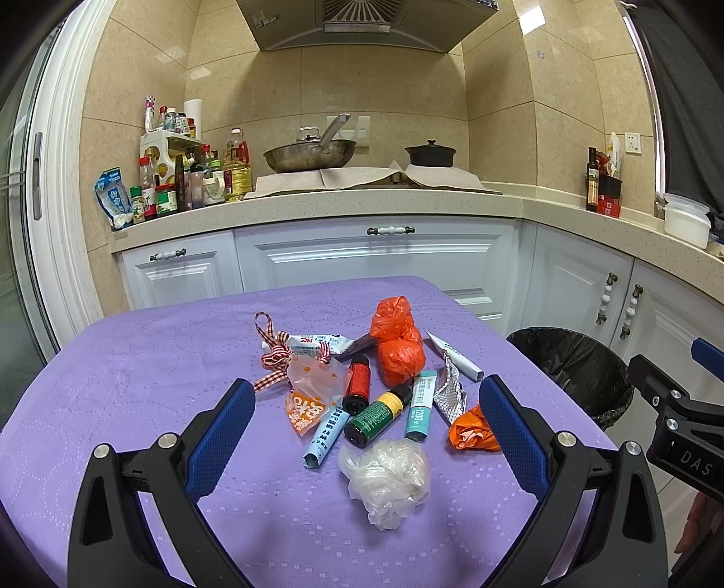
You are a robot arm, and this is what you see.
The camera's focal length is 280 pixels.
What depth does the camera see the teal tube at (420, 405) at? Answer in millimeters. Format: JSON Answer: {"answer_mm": 228}
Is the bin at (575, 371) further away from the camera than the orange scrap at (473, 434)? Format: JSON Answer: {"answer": true}
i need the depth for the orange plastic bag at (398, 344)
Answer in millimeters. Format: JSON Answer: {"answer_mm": 260}
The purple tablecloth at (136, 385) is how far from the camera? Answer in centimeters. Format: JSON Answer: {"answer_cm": 24.4}
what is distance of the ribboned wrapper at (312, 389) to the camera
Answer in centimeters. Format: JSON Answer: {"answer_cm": 21.3}
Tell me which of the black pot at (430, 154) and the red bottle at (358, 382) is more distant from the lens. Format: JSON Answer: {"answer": "black pot"}
